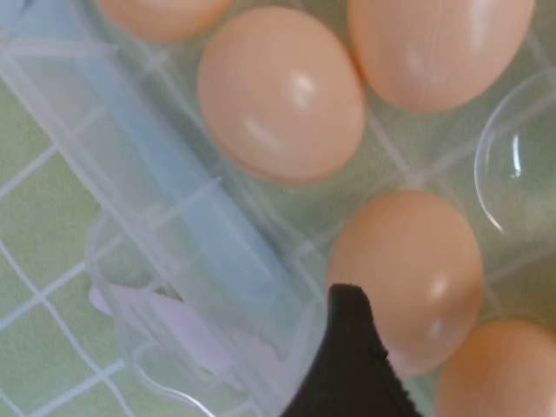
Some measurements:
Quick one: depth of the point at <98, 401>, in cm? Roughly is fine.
20 centimetres
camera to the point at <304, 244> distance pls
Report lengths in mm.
172 millimetres
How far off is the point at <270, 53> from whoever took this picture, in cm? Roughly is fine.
12 centimetres
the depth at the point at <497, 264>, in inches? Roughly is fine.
6 inches
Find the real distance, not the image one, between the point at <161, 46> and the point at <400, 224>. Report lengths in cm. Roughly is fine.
9 centimetres
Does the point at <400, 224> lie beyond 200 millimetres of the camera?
No
